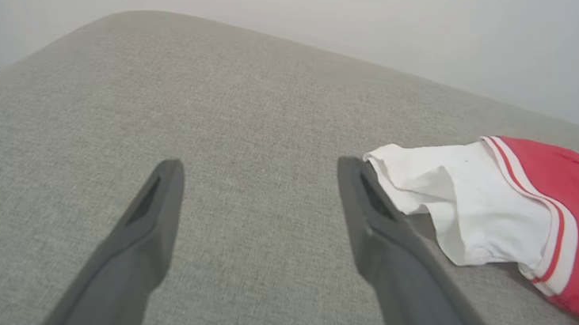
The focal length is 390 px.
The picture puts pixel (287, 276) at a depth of 21.9 cm.
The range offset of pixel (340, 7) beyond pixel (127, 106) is 35.2 cm.
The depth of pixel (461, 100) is 45.0 cm.
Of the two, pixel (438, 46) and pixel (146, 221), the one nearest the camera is pixel (146, 221).
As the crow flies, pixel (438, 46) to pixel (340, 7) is 18.1 cm.
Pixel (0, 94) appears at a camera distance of 29.4 cm.
